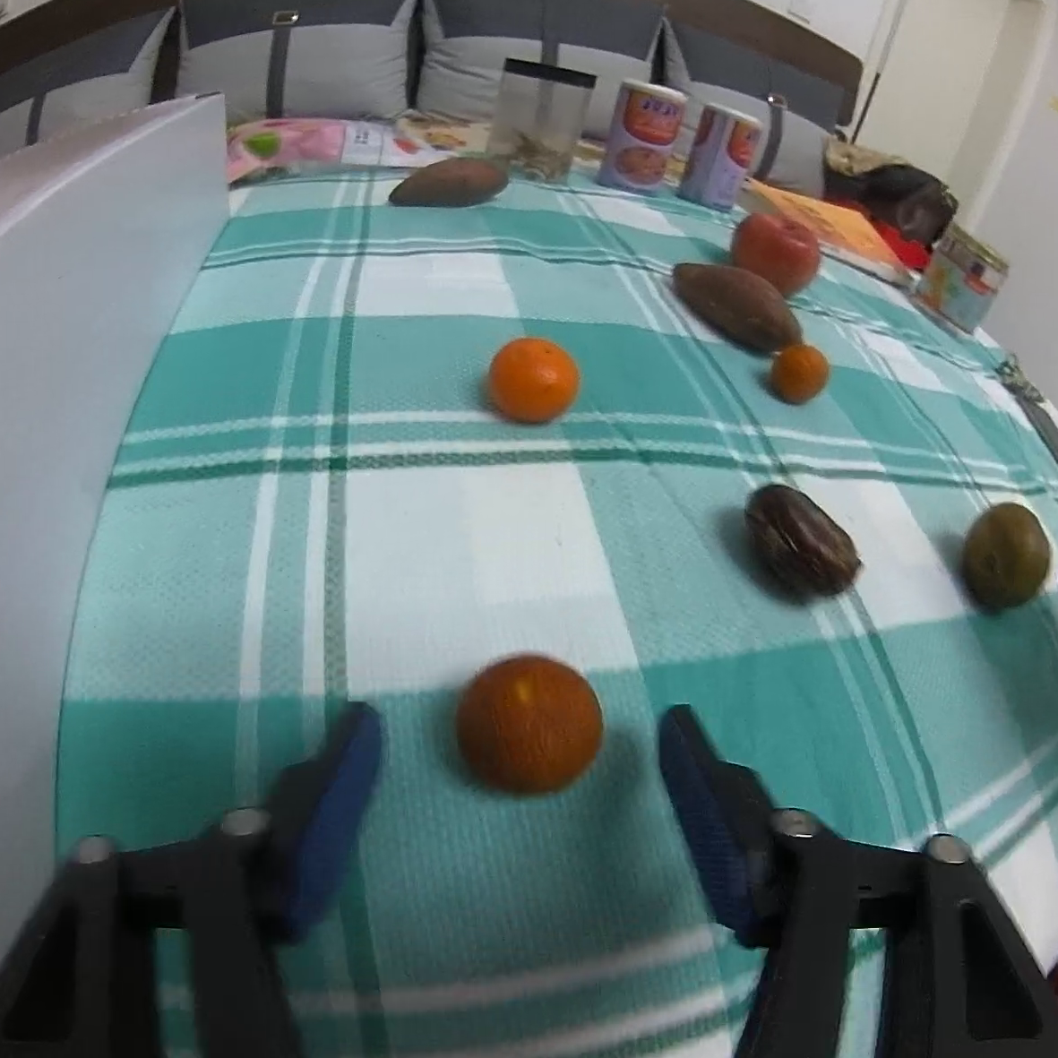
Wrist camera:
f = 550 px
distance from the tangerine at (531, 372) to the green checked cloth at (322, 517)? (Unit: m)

Approximately 0.085 metres

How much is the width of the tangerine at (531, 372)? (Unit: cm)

Approximately 3.2 centimetres

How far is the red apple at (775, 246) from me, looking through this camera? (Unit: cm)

Approximately 30.3 centimetres

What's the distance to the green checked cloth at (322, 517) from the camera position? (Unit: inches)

Approximately 6.2 inches

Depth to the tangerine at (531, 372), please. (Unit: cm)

Approximately 18.2 centimetres

